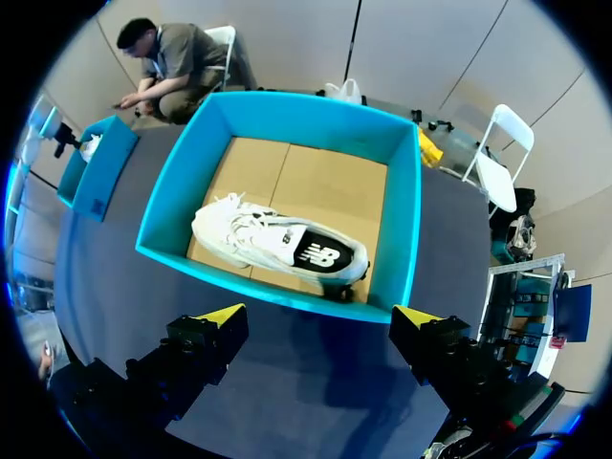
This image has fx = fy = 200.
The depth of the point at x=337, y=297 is 33cm.
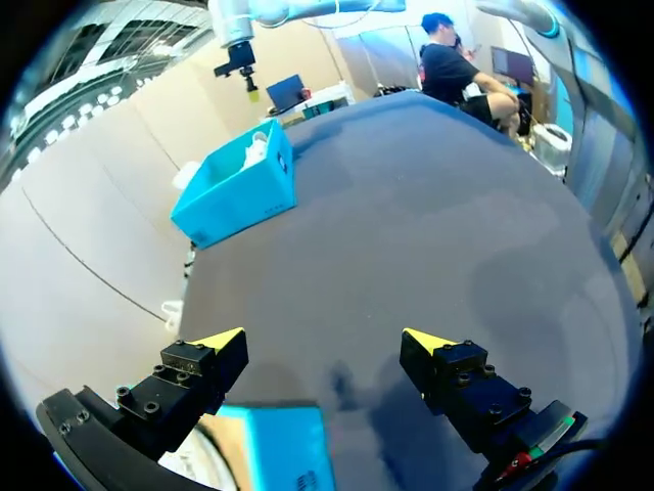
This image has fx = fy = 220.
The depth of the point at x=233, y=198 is 44cm.
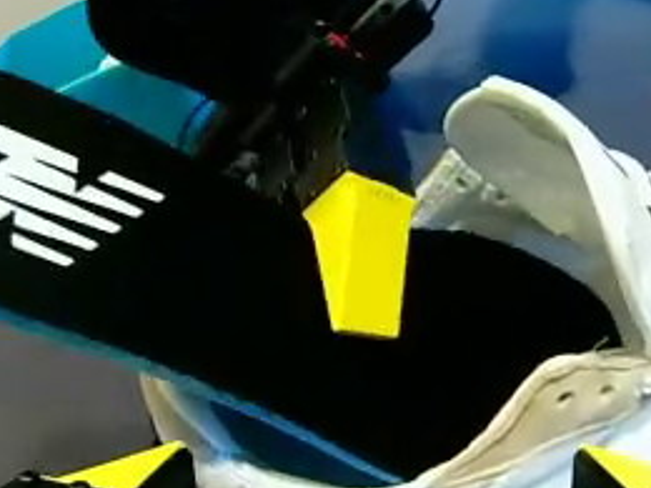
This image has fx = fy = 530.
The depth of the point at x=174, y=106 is 30cm.
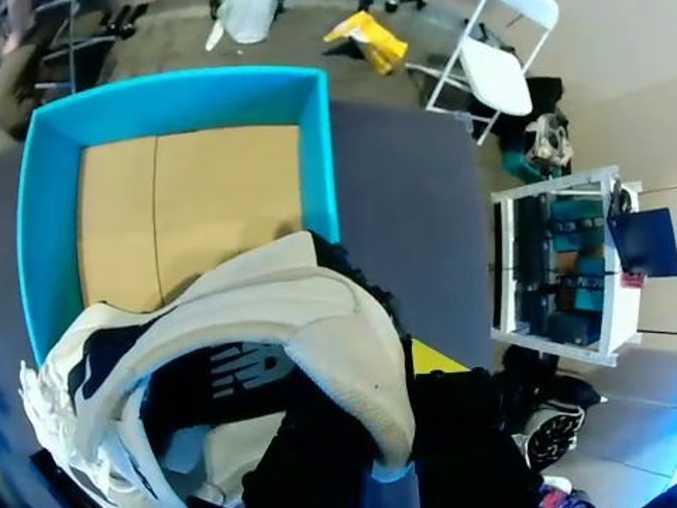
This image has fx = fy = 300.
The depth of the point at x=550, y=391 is 109cm.
